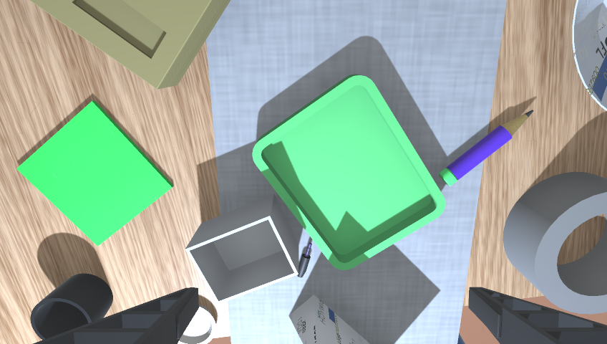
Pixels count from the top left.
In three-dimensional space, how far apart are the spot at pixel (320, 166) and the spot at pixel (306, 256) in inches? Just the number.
3
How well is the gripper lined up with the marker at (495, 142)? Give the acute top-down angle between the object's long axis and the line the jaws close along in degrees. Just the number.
42
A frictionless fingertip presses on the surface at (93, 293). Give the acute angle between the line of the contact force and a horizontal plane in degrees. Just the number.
4
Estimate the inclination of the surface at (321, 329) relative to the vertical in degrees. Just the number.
0
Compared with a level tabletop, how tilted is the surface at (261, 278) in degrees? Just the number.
90
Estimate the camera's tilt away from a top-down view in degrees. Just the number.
17
